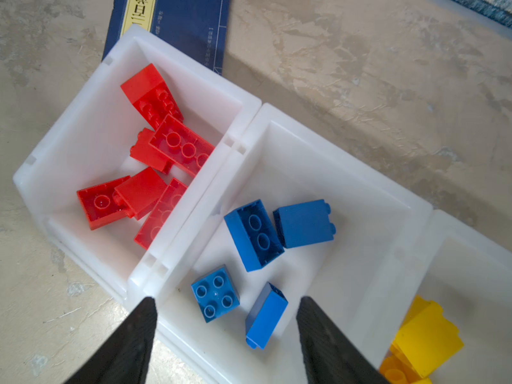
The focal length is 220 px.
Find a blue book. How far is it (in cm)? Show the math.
Position in the image: (189, 23)
Endpoints: (109, 23), (225, 37)
Apparent size = √((225 - 109)² + (37 - 23)²) = 117 px
Real size ≈ 13.5 cm
Distance = focal length · real size / apparent size = 220 · 13.5 / 117 = 25.4 cm
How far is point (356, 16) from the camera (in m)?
0.246
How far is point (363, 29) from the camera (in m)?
0.242
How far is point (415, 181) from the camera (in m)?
0.210
